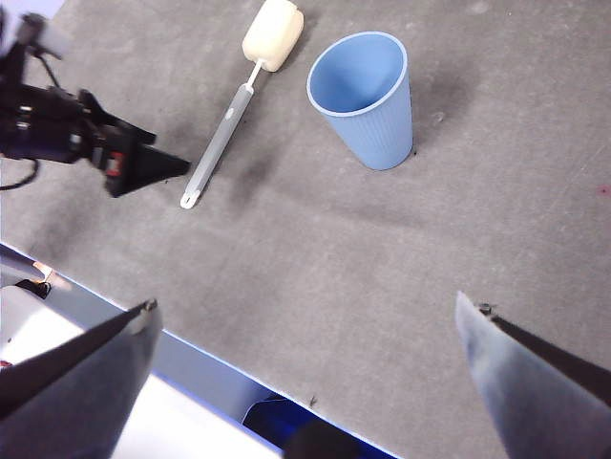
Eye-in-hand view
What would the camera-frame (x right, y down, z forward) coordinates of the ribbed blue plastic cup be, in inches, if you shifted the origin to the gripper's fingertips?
[1.6, -6.3, 10.1]
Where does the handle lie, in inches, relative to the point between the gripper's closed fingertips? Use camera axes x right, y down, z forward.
[-3.4, -7.0, 15.1]
